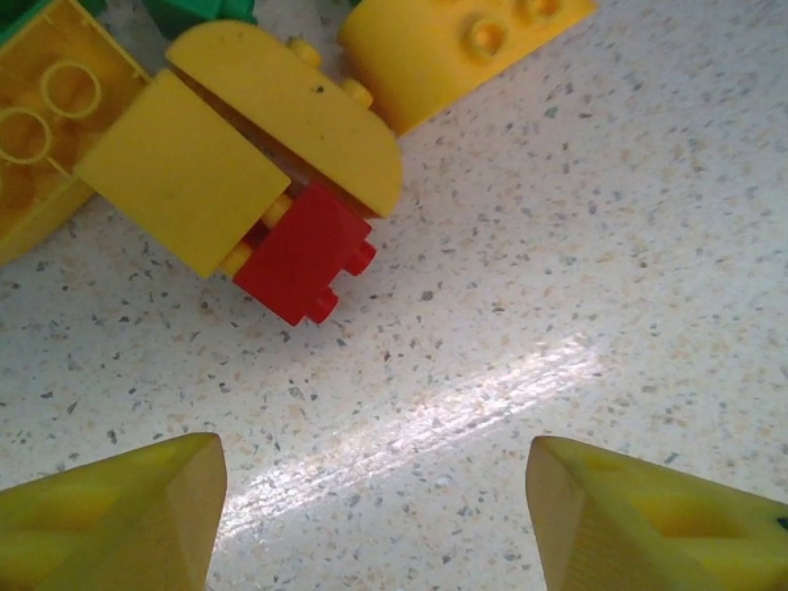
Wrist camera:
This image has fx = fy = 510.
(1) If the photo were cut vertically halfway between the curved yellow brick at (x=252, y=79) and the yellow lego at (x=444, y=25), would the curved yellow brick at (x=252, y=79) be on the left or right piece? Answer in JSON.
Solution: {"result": "left"}
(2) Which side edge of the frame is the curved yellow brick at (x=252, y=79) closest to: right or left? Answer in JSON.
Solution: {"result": "left"}
